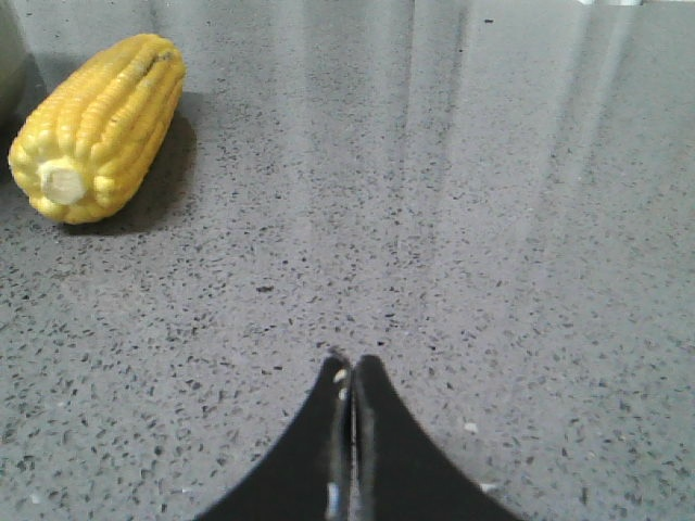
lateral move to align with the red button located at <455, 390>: Red button not visible.
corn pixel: <99, 124>
